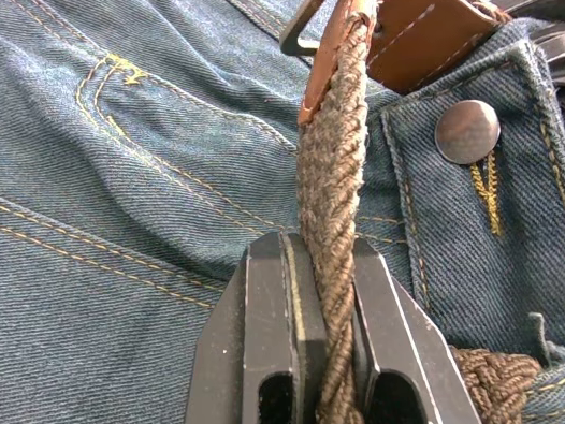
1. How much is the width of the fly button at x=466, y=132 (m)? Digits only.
0.016
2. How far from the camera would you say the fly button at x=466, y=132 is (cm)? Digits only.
11.1
